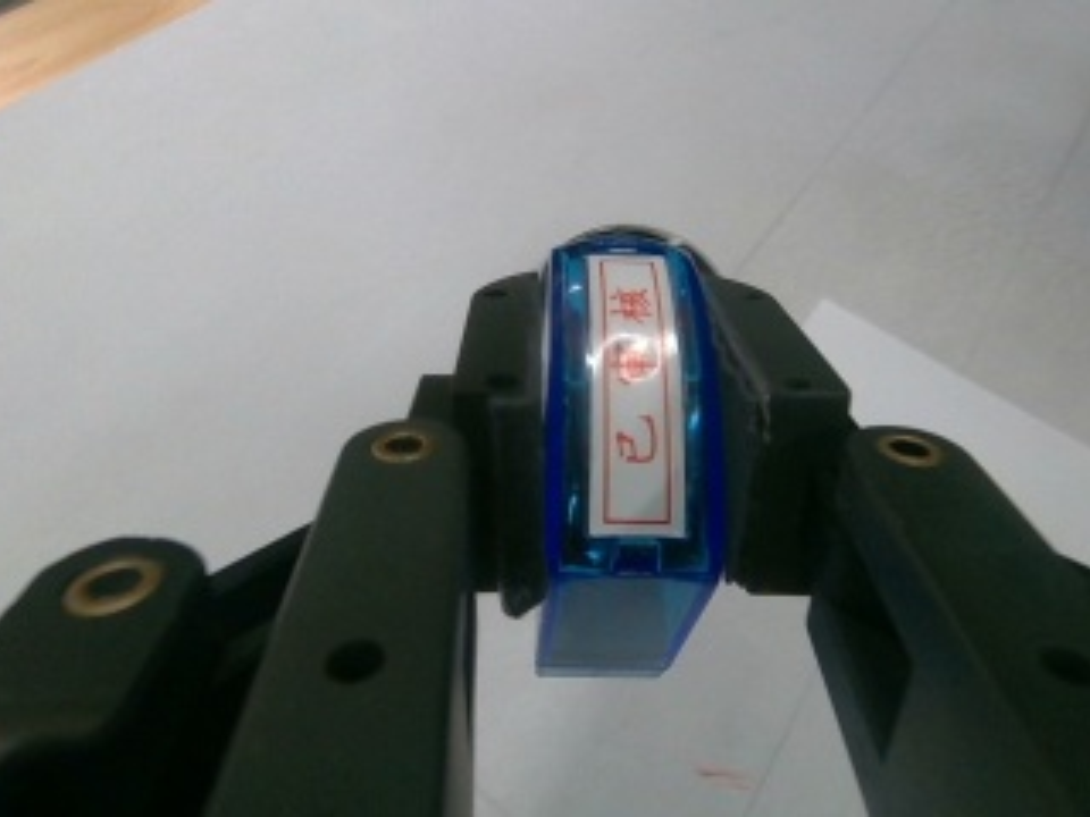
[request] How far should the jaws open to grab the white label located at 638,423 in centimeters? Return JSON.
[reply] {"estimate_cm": 1.1}
